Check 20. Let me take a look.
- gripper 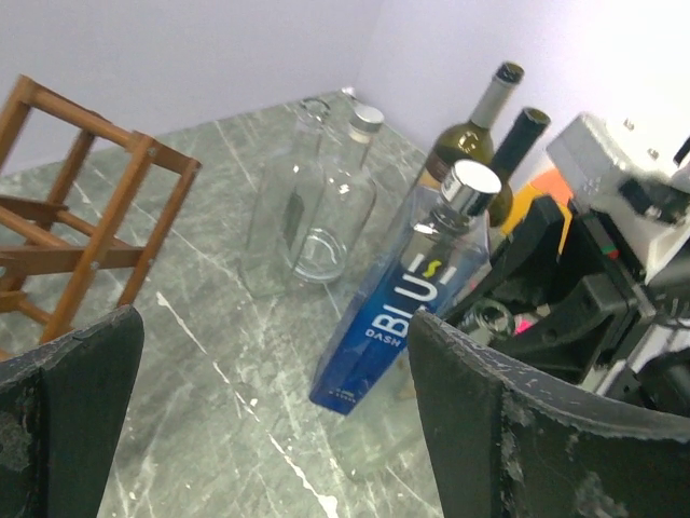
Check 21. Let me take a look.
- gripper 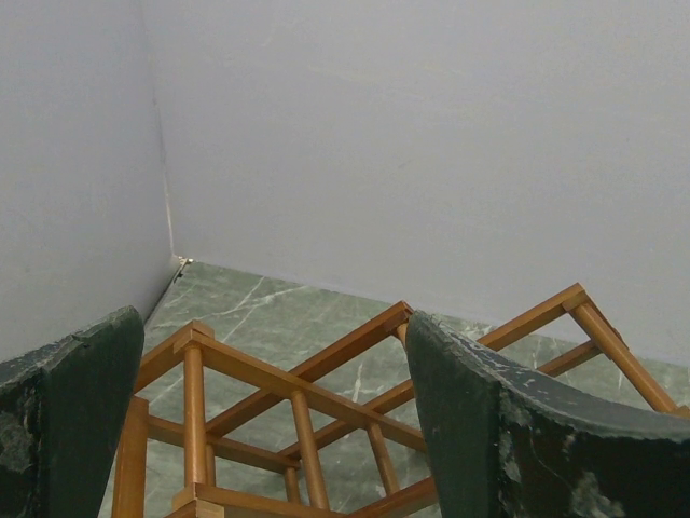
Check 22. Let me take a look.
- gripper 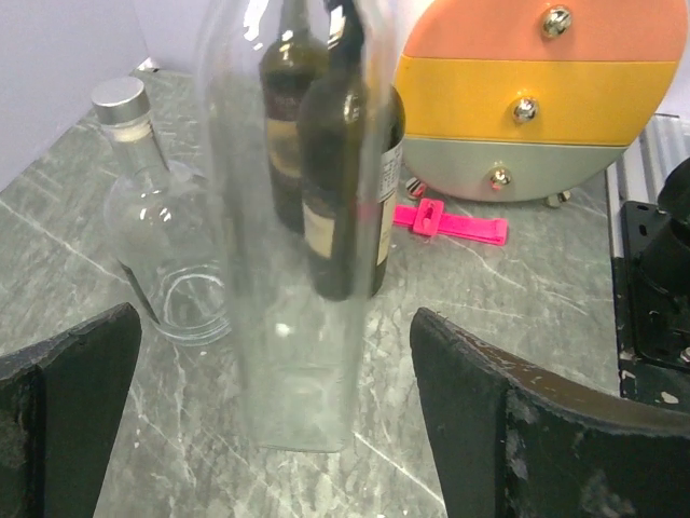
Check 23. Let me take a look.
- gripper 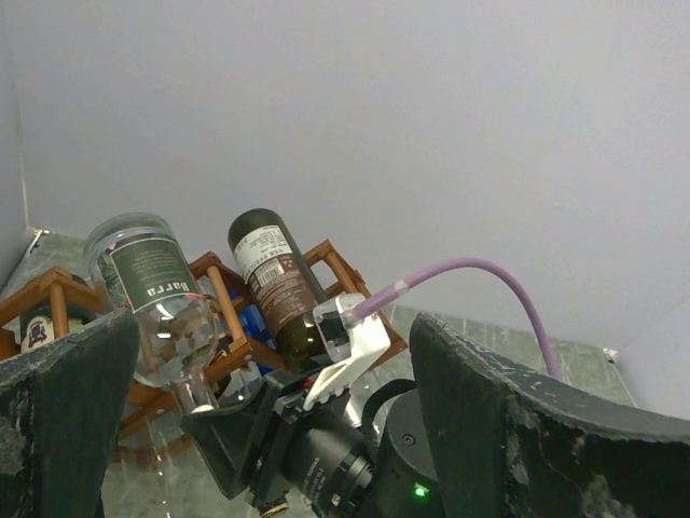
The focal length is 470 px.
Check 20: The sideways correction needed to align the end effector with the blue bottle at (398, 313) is 9.1 centimeters to the right.
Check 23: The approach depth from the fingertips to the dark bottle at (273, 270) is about 22.8 centimeters.
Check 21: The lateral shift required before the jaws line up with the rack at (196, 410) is 5.3 centimeters to the left.
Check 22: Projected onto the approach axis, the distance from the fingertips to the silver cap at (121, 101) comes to 16.2 centimeters.
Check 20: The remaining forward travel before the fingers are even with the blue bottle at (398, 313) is 12.6 centimeters.
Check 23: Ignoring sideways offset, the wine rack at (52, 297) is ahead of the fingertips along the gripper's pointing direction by 16.1 centimeters.
